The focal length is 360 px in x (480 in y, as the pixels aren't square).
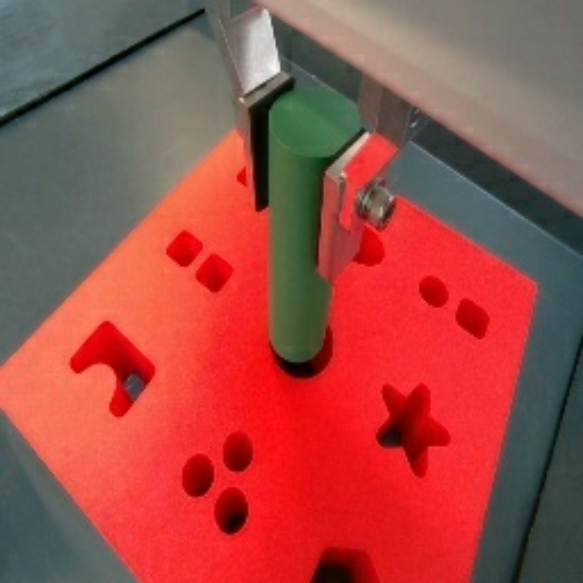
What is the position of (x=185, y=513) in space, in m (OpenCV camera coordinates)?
(-0.044, 0.075, 0.158)

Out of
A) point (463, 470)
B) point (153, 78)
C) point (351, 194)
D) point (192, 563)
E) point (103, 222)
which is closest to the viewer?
point (351, 194)

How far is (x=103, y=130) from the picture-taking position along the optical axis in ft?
1.143

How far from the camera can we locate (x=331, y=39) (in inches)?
3.16

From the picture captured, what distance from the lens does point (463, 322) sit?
226 mm

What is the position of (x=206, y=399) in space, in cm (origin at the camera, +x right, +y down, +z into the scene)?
(-4.0, 4.2, 18.2)

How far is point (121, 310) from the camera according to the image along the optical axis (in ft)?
0.665

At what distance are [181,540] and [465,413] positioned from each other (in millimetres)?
147

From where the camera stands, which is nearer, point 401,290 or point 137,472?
point 137,472

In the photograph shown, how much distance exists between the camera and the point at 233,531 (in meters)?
0.185

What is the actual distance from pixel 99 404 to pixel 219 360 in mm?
62

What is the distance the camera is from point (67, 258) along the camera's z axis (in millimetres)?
279

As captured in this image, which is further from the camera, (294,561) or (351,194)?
(294,561)

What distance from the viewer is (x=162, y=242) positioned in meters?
0.226

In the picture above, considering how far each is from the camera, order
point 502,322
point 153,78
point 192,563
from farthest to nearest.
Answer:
point 153,78 > point 502,322 > point 192,563

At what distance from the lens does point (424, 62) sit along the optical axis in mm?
67

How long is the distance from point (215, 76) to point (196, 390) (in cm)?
30.9

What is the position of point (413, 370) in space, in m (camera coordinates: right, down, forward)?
(0.071, 0.032, 0.195)

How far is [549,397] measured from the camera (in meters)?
0.246

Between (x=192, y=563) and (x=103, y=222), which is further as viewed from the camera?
(x=103, y=222)

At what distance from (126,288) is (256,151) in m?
0.117

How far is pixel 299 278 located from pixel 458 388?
0.352ft

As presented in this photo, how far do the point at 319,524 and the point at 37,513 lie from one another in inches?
6.36
